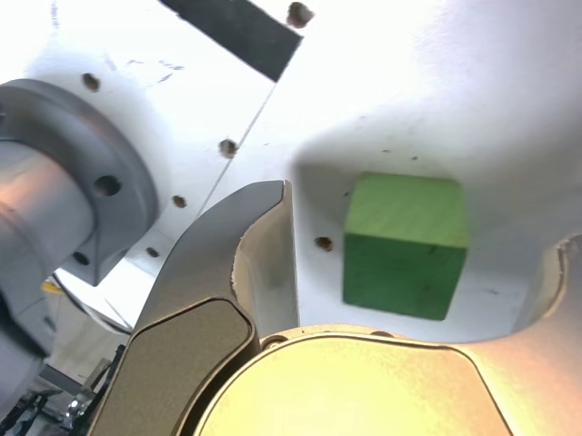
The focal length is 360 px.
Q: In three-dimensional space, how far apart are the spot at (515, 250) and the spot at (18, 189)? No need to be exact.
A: Approximately 219 mm
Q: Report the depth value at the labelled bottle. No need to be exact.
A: I don't see any labelled bottle in this image.
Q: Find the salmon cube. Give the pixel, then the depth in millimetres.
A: No salmon cube in view, so I can't say.
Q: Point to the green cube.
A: (406, 244)
